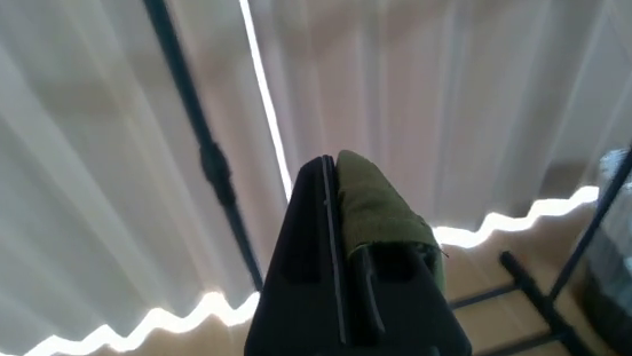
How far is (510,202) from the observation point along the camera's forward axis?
123.9cm

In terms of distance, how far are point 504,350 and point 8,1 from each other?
1310 mm

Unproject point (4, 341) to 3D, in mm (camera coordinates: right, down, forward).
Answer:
(-941, 495, 1078)

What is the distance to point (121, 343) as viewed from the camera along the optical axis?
1162 mm

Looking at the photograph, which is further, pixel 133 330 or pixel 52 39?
pixel 133 330

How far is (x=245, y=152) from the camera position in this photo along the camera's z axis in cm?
83.6

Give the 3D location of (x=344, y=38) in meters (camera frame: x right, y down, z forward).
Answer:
(0.053, -0.267, 0.717)

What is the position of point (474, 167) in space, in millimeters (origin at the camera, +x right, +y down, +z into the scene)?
(451, -30, 1076)

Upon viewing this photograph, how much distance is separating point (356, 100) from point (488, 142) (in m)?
0.441

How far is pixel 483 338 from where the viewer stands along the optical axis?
1056mm

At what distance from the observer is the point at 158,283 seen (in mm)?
1033

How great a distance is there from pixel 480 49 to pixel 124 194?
0.853 m

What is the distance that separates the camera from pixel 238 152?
0.840m

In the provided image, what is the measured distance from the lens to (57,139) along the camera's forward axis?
2.254 ft

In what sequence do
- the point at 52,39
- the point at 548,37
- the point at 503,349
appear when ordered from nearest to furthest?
the point at 52,39 < the point at 548,37 < the point at 503,349

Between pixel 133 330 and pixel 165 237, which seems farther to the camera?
pixel 133 330

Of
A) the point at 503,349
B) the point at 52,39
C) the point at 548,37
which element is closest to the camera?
the point at 52,39

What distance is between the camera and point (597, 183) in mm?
1292

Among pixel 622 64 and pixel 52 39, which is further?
pixel 622 64

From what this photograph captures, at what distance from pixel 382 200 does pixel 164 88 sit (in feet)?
2.219

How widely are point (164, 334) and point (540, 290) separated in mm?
1175

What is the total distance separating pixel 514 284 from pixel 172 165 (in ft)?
3.443

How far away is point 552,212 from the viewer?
51.99 inches
